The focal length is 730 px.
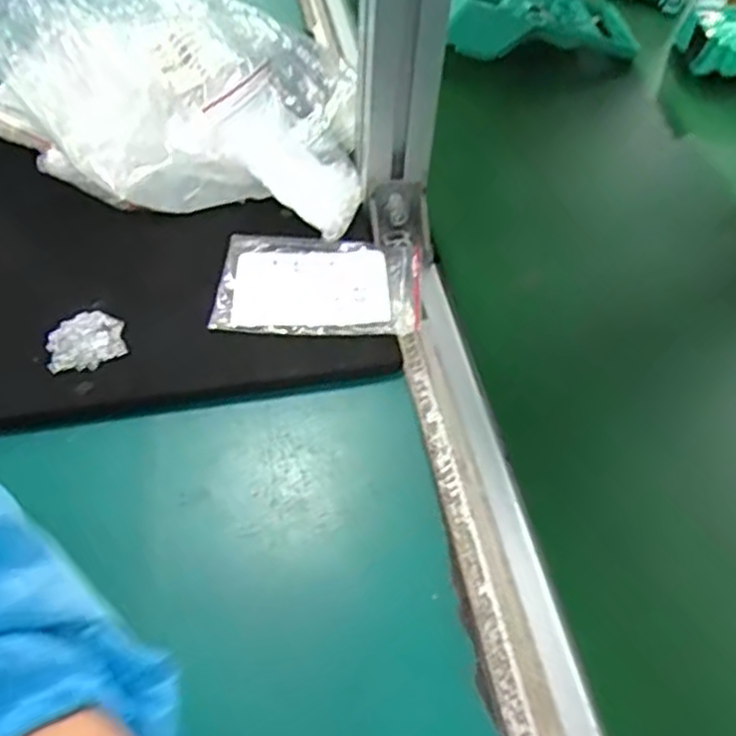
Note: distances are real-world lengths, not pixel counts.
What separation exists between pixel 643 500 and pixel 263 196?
1.302 feet

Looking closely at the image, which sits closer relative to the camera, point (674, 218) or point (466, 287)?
point (466, 287)

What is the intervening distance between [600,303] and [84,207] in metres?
0.364

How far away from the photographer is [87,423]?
1.246ft

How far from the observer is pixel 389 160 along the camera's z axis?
449mm

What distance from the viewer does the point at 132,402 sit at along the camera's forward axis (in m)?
0.384

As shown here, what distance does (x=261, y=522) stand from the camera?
13.82 inches

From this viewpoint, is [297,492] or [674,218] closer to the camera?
[297,492]

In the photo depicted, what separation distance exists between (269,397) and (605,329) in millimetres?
270

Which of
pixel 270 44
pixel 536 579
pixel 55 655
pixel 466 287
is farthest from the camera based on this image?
pixel 270 44

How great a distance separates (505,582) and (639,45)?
0.529m

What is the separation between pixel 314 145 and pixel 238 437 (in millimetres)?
214

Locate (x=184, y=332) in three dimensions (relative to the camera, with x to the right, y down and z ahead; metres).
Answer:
(-0.104, -0.020, 0.411)

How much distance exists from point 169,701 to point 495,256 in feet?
1.122

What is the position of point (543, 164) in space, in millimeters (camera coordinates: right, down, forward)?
(141, -163, 583)

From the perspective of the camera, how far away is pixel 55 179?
0.471 m

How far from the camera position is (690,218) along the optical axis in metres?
0.529

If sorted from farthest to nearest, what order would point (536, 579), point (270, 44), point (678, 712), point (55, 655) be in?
1. point (678, 712)
2. point (270, 44)
3. point (536, 579)
4. point (55, 655)

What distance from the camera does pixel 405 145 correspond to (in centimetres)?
44.4

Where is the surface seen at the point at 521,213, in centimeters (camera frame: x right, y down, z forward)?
(11.4, -11.4, 53.9)

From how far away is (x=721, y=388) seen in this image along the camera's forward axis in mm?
578

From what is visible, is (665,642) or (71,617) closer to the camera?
(71,617)

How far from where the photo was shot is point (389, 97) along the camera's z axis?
0.417 metres
